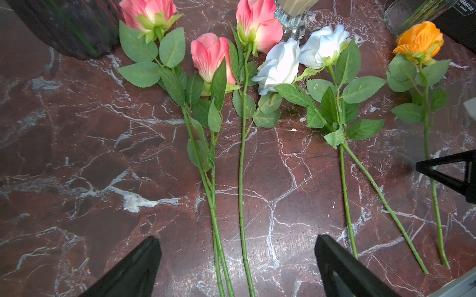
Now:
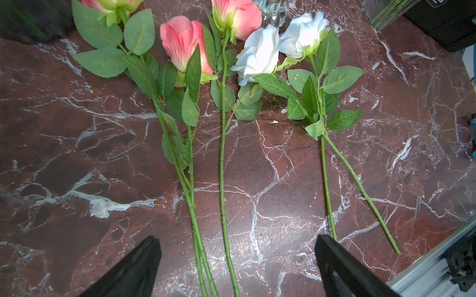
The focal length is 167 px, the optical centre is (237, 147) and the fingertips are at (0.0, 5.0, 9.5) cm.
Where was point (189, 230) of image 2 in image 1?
[209, 230]
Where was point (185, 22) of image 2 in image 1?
[213, 38]
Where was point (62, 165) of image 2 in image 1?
[102, 163]
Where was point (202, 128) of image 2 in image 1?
[224, 134]
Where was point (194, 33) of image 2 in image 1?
[221, 48]
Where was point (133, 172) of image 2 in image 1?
[161, 172]
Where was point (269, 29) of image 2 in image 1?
[290, 42]
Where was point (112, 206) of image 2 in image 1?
[142, 202]
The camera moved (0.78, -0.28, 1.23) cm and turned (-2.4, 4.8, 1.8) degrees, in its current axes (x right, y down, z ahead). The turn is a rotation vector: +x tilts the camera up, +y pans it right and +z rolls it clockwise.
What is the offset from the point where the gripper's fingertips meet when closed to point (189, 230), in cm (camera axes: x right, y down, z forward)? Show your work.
Match in image 1: (209, 230)
Lens distortion: small
Corrected for the turn = (209, 230) rotated by (2.4, -4.8, -1.8) degrees = (198, 224)
Shift in x = 198 - 189 = 9 px, too small to triangulate
Depth by eye ≈ 21.2 cm
Right of the camera ≈ -6.1 cm
Down from the camera ≈ 9.9 cm
Offset = (right, down, depth) - fingertips = (-6.1, 9.9, 21.2) - (0.0, 5.0, 9.5) = (-6.1, 4.9, 11.7) cm
Is that point where the fingertips would close? no
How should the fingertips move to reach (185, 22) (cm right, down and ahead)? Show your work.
Match in image 1: (213, 38)
Lens distortion: small
Corrected for the turn = (213, 38) rotated by (2.4, -4.8, -1.8) degrees = (194, 27)
Shift in x = 194 - 185 = 9 px, too small to triangulate
Depth by eye ≈ 19.7 cm
Right of the camera ≈ -6.2 cm
Down from the camera ≈ -13.9 cm
Offset = (right, down, depth) - fingertips = (-6.2, -13.9, 19.7) - (0.0, 5.0, 9.5) = (-6.2, -18.9, 10.2) cm
Is that point where the fingertips would close? no
